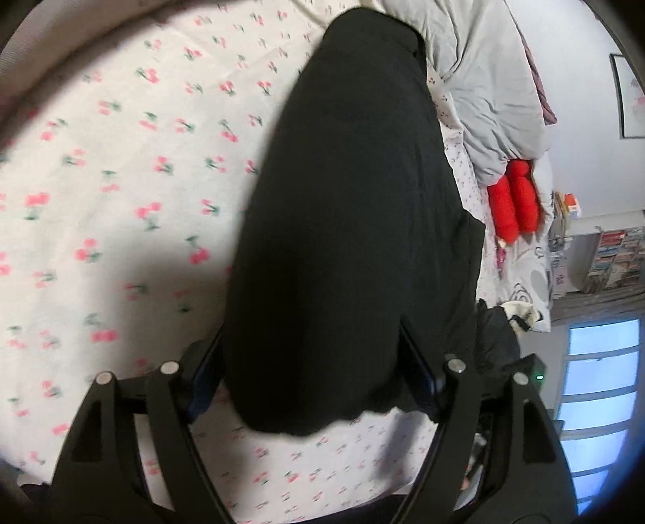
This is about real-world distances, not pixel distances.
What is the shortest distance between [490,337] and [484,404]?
0.519 metres

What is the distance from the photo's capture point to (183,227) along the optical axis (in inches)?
4.98

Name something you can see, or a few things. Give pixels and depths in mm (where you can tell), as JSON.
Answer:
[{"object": "large black garment", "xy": [355, 210]}, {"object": "white cherry-print sheet", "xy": [120, 168], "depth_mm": 100}, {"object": "grey duvet", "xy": [484, 81], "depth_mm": 460}]

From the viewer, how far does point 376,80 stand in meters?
0.141

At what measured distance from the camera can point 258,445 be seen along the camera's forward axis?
0.461 ft

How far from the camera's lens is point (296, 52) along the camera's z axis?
0.191m

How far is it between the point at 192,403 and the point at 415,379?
0.080m

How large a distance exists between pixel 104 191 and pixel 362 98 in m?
0.162

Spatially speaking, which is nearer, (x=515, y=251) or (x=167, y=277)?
(x=167, y=277)

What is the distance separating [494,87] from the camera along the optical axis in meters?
0.483

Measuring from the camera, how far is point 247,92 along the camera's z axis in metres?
0.156

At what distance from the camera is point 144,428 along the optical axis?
0.091 meters

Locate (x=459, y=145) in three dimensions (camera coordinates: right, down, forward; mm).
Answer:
(308, -226, 415)

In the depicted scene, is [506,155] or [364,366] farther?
[506,155]

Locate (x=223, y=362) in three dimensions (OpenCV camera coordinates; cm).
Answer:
(-3.8, 4.6, 9.4)

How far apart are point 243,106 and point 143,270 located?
0.132 metres

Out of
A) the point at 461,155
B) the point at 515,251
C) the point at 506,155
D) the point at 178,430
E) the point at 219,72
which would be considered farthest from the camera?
the point at 515,251

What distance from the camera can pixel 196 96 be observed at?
0.130 m
